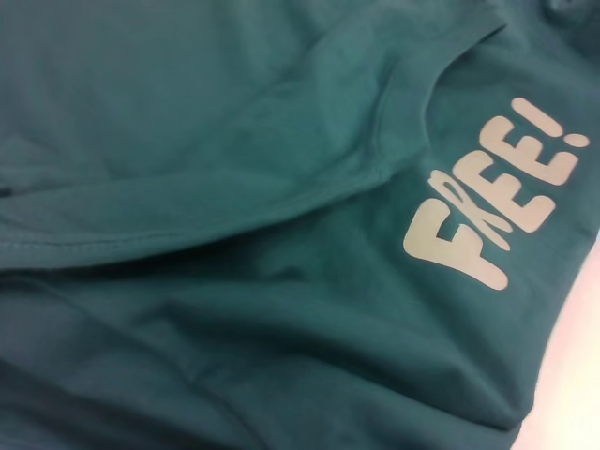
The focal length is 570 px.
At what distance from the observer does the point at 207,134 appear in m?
0.27

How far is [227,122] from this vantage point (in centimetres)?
27.5

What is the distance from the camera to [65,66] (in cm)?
27.4

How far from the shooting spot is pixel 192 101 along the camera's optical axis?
27.9 centimetres

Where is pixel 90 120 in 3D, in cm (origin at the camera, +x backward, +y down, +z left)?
(-26.0, -4.9, 9.2)

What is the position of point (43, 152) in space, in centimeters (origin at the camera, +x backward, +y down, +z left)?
(-24.9, -3.3, 10.8)

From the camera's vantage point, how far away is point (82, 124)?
0.26 meters

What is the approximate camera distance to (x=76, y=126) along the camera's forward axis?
0.26 meters

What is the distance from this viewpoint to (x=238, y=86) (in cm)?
28.9

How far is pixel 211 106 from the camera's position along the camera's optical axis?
11.00 inches

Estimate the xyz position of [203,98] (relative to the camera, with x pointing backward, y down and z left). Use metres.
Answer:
(-0.281, -0.064, 0.044)

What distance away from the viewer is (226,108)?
280 mm
